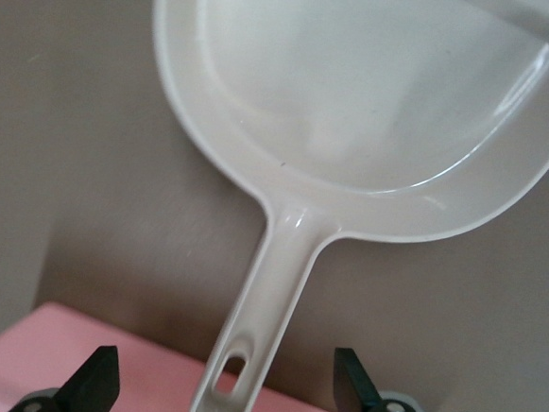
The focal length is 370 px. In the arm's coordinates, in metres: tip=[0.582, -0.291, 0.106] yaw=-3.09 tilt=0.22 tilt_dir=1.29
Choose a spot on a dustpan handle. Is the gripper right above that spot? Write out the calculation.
Dustpan handle: pixel (256, 321)
Spot straight below the gripper: (231, 346)
Error right in the image ≈ 0.013 m
Error up in the image ≈ 0.011 m
Image right, in the arm's axes = (cos(yaw), sin(yaw)) = (cos(-3.09), sin(-3.09)) = (-0.999, -0.052)
Image up, in the arm's axes = (-sin(yaw), cos(yaw)) = (0.052, -0.999)
Move = error right × image right + error up × image up = 0.013 × (-0.999, -0.052) + 0.011 × (0.052, -0.999) = (-0.012, -0.012) m
New position = tip + move = (0.582, -0.291) + (-0.012, -0.012) = (0.570, -0.303) m
Length of the move = √((-0.012)² + (-0.012)²) = 0.017 m
Lined up (within 0.02 m)? 0.017 < 0.02, so yes
